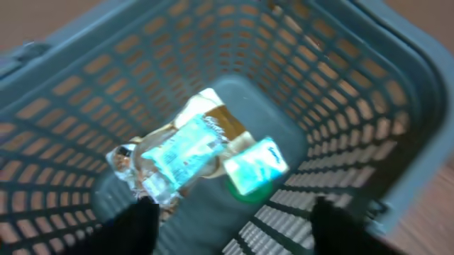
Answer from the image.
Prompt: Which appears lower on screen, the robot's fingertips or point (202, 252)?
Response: point (202, 252)

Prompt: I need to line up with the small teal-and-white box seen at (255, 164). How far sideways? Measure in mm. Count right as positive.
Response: 38

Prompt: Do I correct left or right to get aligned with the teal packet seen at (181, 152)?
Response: left

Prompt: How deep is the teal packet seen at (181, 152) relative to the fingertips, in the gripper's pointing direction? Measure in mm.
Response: 238

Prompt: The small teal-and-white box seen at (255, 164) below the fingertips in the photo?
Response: no

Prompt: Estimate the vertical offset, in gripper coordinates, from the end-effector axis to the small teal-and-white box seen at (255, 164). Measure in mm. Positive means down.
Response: 106

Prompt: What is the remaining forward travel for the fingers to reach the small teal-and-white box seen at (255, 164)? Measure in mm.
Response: 183

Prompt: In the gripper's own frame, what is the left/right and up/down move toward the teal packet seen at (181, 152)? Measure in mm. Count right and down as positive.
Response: (-73, 123)

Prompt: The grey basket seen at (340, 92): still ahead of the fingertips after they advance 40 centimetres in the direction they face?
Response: no

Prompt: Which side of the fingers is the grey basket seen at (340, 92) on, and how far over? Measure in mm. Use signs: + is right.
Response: 149

